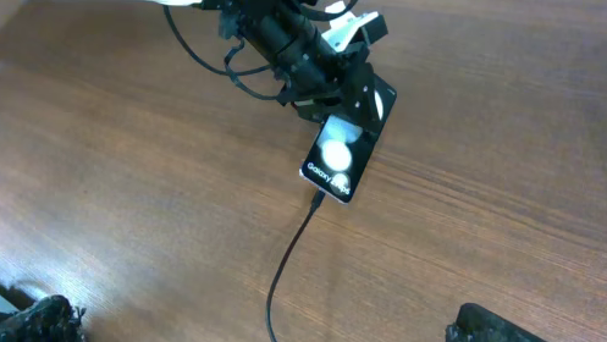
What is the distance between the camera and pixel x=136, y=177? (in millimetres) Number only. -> 533
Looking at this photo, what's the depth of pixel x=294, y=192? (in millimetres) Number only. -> 476
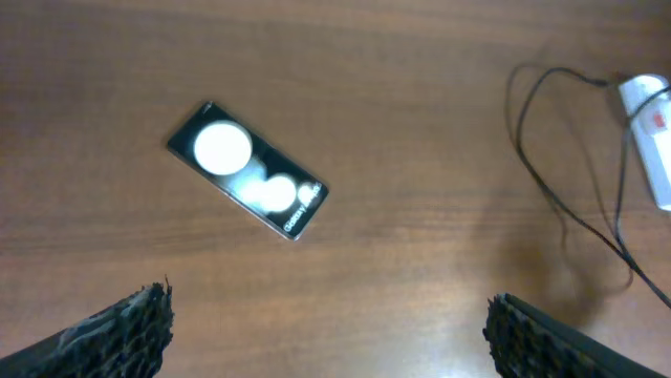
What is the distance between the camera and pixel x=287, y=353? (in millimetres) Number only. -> 327
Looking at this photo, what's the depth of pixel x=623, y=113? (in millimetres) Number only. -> 527
